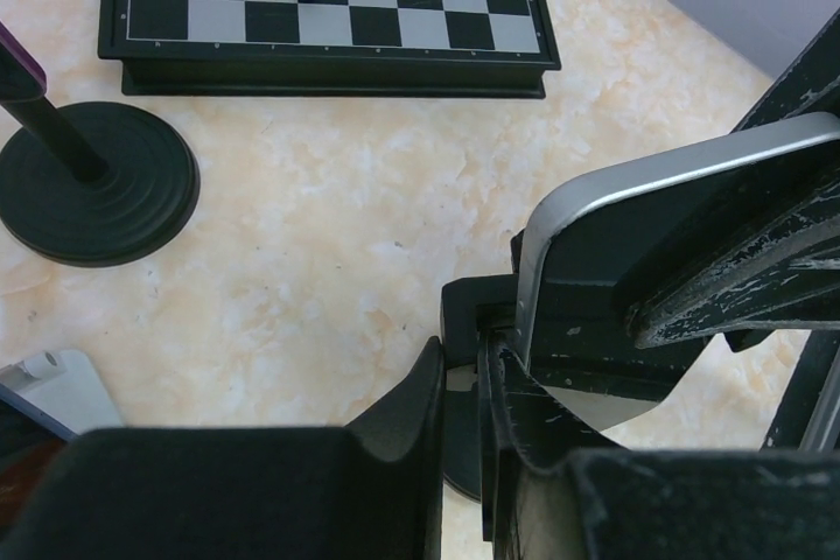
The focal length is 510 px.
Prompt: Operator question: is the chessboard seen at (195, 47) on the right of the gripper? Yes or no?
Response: no

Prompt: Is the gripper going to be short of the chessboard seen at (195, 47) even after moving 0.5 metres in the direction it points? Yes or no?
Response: no

